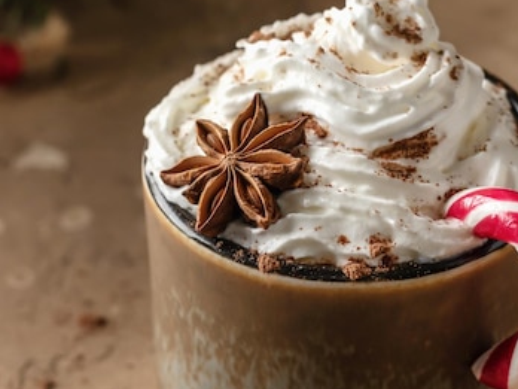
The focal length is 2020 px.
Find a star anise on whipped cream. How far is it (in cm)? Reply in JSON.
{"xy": [240, 169], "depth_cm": 39.8}
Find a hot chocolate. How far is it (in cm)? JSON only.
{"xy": [350, 260], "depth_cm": 39.2}
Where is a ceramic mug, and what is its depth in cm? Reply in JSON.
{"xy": [338, 365], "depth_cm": 39.9}
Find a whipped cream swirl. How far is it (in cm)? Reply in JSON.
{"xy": [359, 128], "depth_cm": 40.5}
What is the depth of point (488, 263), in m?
0.40
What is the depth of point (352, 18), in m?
0.42
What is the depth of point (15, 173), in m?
0.53
